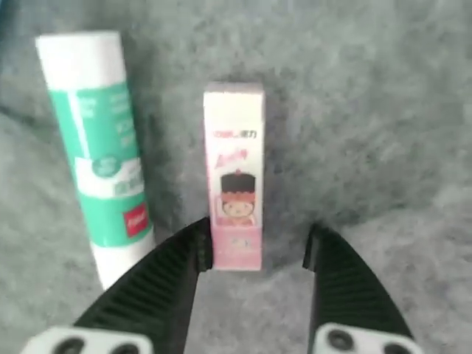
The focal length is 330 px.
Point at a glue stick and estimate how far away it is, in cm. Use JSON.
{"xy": [96, 155], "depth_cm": 9.6}
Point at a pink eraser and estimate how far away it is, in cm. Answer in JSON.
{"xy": [234, 185], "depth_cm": 10.0}
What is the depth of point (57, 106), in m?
0.09
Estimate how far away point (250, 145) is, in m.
0.09
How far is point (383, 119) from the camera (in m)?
0.10
